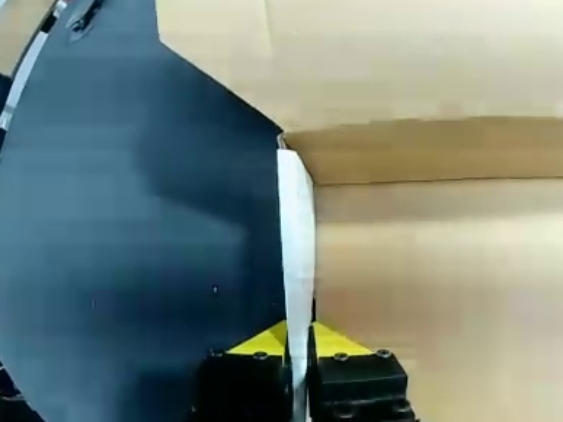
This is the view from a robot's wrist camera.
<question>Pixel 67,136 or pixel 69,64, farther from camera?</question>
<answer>Pixel 69,64.</answer>
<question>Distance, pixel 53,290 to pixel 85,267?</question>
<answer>Approx. 5.8cm.</answer>
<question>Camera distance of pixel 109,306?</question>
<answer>Approx. 15.4cm.</answer>
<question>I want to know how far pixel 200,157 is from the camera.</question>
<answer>Approx. 14.5cm.</answer>
